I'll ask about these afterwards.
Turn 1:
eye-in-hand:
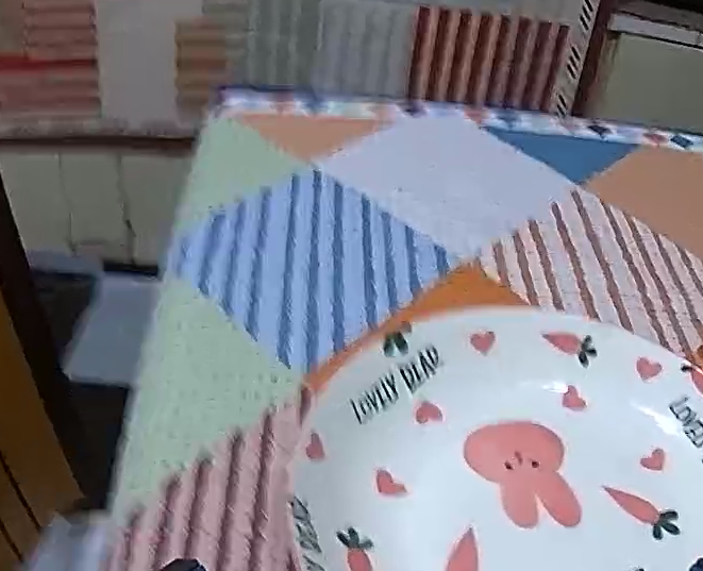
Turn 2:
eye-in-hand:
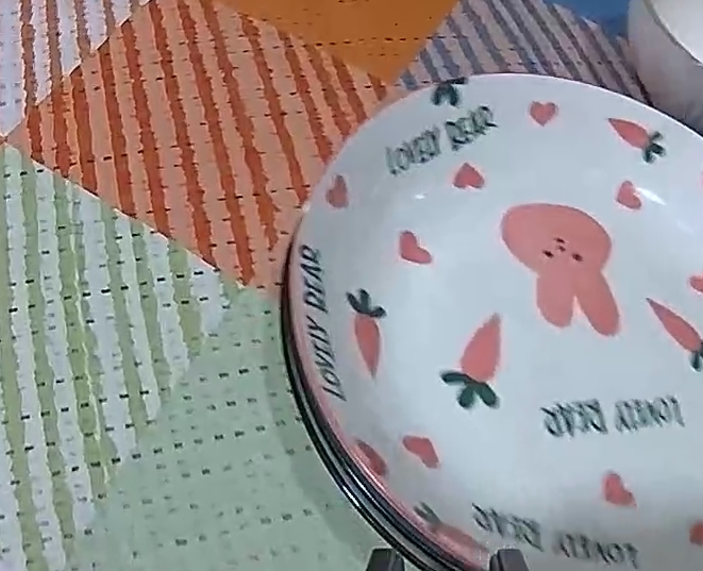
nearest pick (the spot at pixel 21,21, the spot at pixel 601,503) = The spot at pixel 601,503
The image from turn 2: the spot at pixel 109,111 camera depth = 31 cm
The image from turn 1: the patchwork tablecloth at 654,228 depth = 46 cm
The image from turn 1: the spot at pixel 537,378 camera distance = 34 cm
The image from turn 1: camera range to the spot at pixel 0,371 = 50 cm
